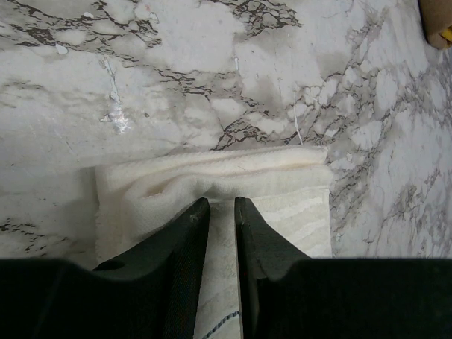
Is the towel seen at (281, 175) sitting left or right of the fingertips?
Right.
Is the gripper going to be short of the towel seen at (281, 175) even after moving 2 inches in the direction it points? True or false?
False.
